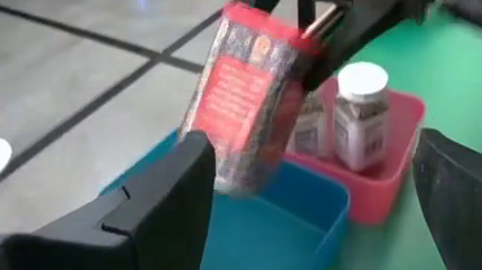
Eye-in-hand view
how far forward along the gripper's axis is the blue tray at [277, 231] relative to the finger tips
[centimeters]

22.9 centimeters.

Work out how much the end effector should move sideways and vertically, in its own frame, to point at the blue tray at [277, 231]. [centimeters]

Left by 0.8 centimeters / down by 21.8 centimeters.

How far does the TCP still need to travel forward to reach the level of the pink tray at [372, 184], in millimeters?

207 millimeters.

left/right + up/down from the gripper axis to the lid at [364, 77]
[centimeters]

Right by 7.6 centimeters / down by 8.2 centimeters.

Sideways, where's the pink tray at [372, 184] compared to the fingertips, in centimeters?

Right by 7.2 centimeters.

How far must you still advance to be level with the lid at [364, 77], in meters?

0.285 meters.

